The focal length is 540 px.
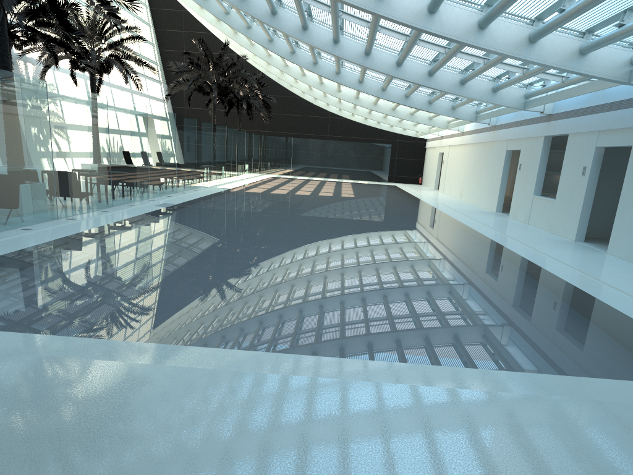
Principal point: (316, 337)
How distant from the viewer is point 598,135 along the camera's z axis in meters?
12.8

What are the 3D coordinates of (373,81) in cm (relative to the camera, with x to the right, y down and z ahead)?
(223, -1006, 2121)

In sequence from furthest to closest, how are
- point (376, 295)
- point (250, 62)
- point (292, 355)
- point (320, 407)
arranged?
1. point (250, 62)
2. point (376, 295)
3. point (292, 355)
4. point (320, 407)

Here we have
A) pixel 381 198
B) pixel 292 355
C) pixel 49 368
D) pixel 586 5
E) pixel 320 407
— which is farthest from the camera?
pixel 381 198

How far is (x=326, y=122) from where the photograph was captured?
3921 cm

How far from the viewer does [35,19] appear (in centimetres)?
1571

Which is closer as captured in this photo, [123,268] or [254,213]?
[123,268]

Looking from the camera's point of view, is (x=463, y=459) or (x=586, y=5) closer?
(x=463, y=459)

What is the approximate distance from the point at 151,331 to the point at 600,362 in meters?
4.28

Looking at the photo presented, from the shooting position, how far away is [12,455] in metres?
2.92

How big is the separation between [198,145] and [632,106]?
15727 millimetres

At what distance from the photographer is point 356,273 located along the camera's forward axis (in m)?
8.34

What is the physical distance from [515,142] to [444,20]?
10335 mm

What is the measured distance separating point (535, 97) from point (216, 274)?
12.7 metres

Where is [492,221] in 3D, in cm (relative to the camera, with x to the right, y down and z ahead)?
(565, -374, 1726)

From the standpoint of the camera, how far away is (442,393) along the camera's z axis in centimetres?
410

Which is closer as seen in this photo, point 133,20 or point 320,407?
point 320,407

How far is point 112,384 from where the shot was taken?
3.85m

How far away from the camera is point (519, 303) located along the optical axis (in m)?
7.14

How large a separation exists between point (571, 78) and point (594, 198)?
3288 millimetres

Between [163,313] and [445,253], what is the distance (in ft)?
22.1

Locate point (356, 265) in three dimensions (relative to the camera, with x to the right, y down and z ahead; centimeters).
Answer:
(66, -121, 896)

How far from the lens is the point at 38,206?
10.5m
